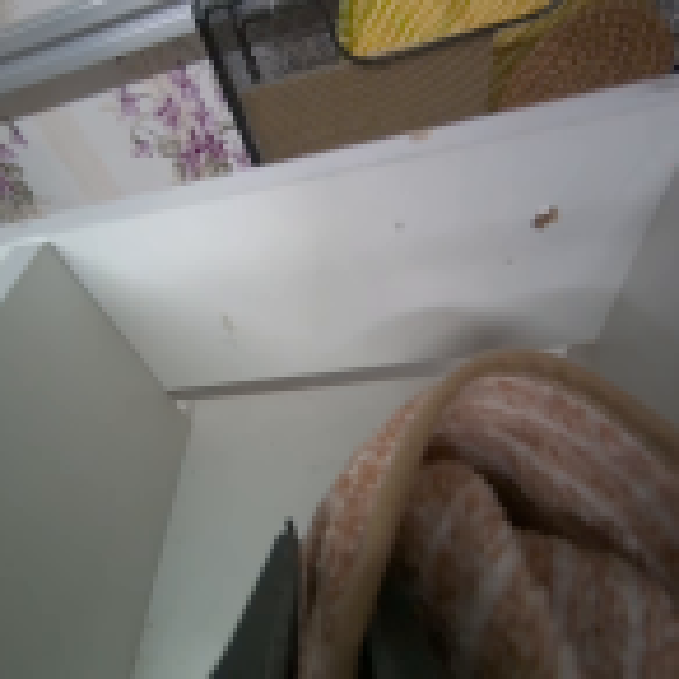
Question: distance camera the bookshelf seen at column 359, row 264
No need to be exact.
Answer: 5 inches

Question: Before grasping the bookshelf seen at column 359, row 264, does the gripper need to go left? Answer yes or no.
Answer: no

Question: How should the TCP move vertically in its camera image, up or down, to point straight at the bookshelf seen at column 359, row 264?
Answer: up

